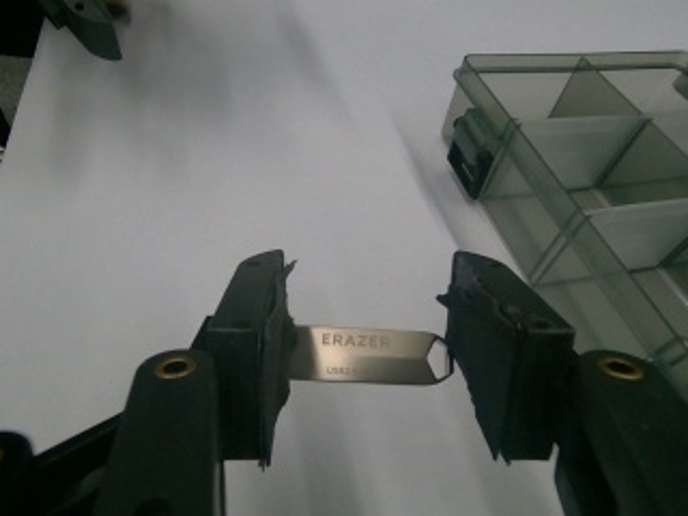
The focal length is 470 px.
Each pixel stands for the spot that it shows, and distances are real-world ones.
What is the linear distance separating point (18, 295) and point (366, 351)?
0.442ft

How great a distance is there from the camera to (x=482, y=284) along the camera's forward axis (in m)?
0.088

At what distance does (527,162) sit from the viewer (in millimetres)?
173

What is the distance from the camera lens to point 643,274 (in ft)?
0.641

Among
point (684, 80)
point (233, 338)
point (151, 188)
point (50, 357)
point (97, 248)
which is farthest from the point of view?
point (684, 80)

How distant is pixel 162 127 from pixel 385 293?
134 millimetres

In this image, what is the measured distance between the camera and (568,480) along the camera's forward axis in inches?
2.66

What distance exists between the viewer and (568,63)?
0.226m

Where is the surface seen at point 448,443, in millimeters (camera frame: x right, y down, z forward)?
(32, 57, 143)

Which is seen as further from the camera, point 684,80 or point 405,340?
point 684,80

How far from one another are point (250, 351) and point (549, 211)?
0.132 meters

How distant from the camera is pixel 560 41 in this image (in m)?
0.330

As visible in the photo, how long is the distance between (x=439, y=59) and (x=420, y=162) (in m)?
0.106

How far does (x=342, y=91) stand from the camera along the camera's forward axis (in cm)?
25.8

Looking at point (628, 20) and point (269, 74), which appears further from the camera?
point (628, 20)

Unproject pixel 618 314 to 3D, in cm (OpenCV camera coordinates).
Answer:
(8.2, 1.7, 14.3)

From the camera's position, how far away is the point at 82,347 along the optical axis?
147 millimetres

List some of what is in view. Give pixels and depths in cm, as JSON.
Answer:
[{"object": "small metal USB stick", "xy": [368, 355], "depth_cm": 8.8}]
